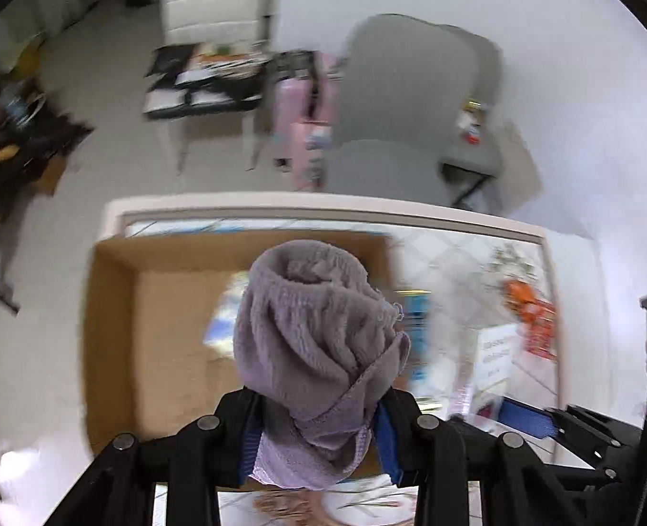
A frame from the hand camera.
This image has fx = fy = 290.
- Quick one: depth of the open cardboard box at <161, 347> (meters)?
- The camera is 0.325 m from the open cardboard box at <161, 347>.
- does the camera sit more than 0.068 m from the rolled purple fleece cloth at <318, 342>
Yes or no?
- yes
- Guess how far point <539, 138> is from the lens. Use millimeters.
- It's roughly 824 mm from the lens.
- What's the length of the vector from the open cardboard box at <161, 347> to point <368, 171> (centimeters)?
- Looks like 73.8 cm.
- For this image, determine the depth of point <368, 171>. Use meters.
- The depth is 0.849 m.
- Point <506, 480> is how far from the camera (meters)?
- The depth is 0.043 m.
